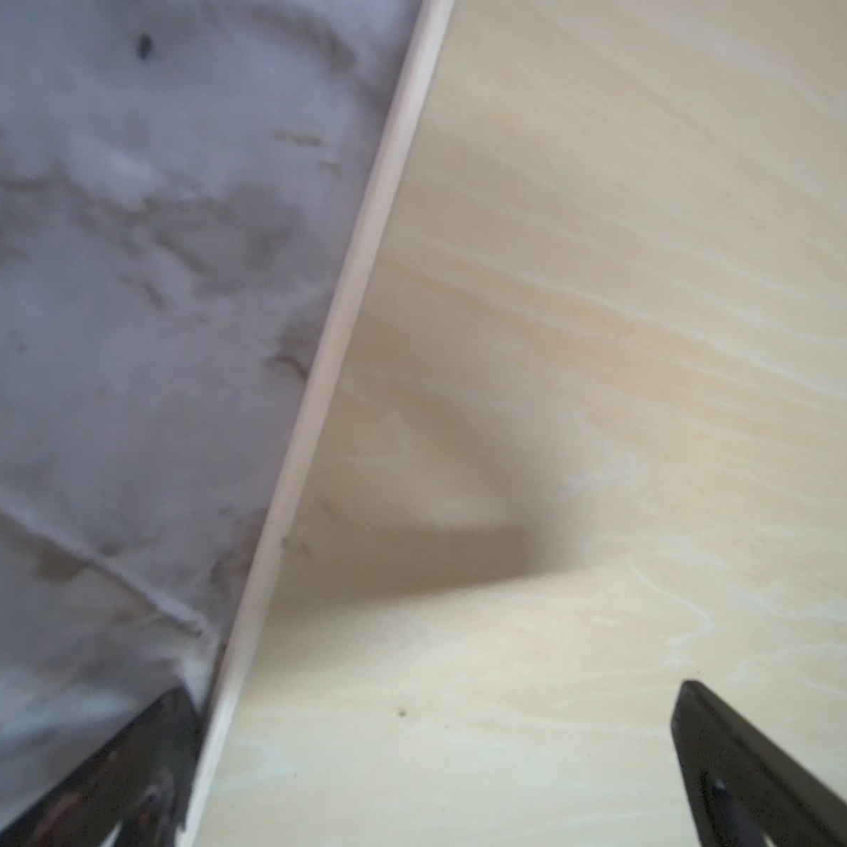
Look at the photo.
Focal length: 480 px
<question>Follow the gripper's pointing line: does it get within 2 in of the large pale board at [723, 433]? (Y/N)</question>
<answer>N</answer>
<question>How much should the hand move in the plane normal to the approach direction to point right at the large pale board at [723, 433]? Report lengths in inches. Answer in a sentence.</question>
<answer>Shift 3.2 in to the right and 1.2 in up.</answer>
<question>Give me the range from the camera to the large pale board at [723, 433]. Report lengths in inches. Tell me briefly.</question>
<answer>Maybe 5.2 in.</answer>
